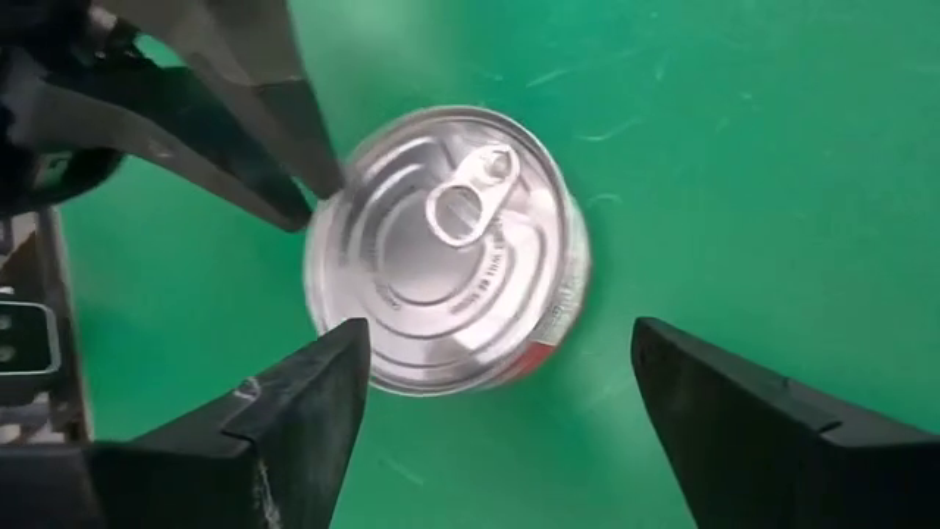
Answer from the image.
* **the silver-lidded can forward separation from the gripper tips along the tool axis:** 0.03 metres
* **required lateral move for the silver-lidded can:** left
